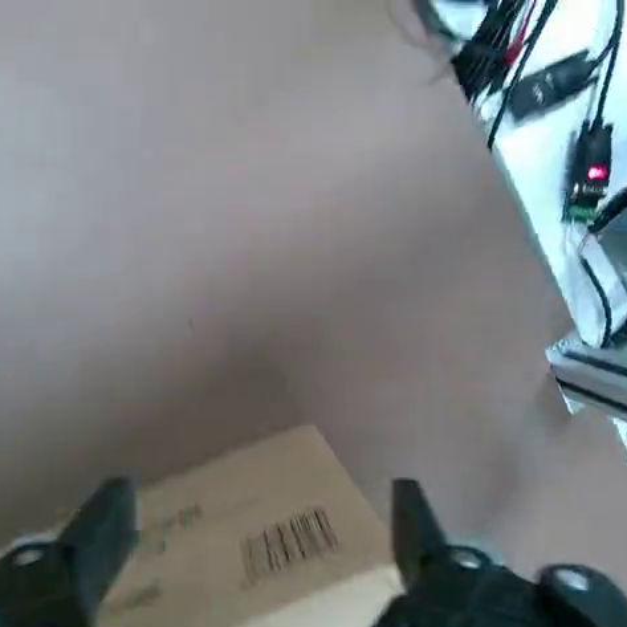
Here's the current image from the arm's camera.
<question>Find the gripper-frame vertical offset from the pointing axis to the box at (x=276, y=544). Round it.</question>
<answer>For the arm to point straight at the box at (x=276, y=544), its up/down shift in the gripper frame is 4 inches down.</answer>
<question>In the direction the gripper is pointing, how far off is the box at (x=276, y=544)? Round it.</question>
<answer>For the fingertips to be even with the box at (x=276, y=544), the arm must advance 5 inches.</answer>
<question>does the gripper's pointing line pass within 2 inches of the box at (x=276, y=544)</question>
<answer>nope</answer>
